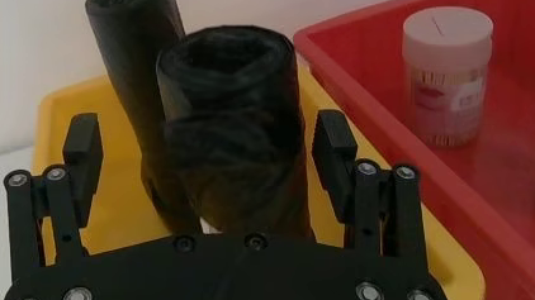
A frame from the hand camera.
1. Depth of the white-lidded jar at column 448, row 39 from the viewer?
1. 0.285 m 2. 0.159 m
1
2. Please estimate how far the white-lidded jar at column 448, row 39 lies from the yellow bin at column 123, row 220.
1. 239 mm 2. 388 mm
1
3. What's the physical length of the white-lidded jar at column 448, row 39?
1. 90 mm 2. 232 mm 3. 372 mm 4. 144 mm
1
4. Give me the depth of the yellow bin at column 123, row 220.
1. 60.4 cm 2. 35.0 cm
2
